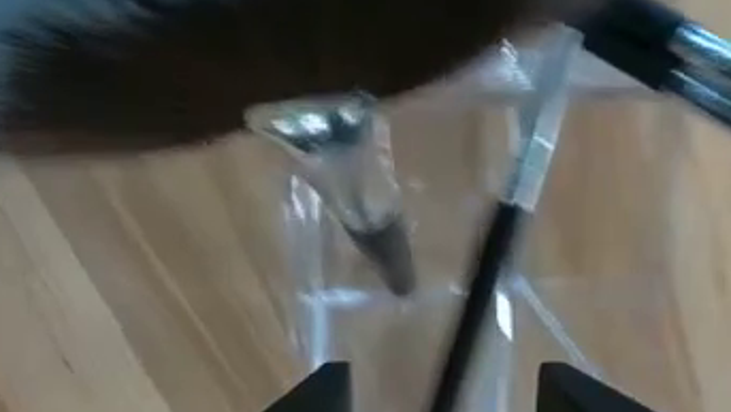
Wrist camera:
<question>Report the depth value at the surface at x=128, y=250.</question>
<answer>I'd say 20.0 centimeters.</answer>
<question>Determine whether the surface at x=670, y=378 is positioned farther from the camera than the surface at x=158, y=171.</question>
<answer>Yes.</answer>
<question>distance from the surface at x=642, y=124 to the surface at x=237, y=146?</question>
<answer>My estimate is 11.7 centimeters.</answer>
<question>How far back from the lens is the surface at x=521, y=154?</question>
<answer>It's 20.2 centimeters away.</answer>
